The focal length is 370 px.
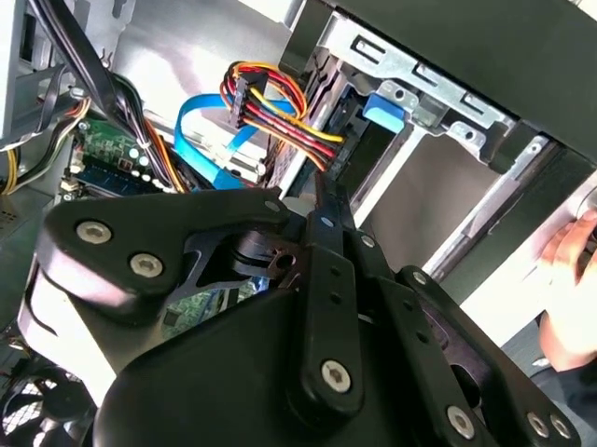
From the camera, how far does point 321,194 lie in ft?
0.474

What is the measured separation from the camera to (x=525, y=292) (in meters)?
0.412

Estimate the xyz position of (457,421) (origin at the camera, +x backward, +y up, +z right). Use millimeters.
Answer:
(-67, -37, 29)

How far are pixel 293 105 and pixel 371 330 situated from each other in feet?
0.475

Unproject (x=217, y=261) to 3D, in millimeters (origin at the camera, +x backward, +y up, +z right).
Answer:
(-111, -12, -24)

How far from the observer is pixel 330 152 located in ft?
0.511

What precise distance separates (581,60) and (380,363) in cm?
12.4

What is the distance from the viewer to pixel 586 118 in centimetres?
13.4

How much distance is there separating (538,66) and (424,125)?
0.043m

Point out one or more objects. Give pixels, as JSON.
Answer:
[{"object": "bundled wires", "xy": [281, 112]}]

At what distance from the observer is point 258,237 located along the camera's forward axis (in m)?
0.111

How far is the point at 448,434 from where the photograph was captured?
0.205ft

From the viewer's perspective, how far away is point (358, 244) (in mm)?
127

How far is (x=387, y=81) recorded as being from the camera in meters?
0.141

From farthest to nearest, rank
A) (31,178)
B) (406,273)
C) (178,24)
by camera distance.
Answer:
(31,178) → (178,24) → (406,273)

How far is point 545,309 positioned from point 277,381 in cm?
46.1

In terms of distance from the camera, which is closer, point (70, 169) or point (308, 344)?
point (308, 344)

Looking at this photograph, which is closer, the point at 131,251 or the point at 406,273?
the point at 131,251
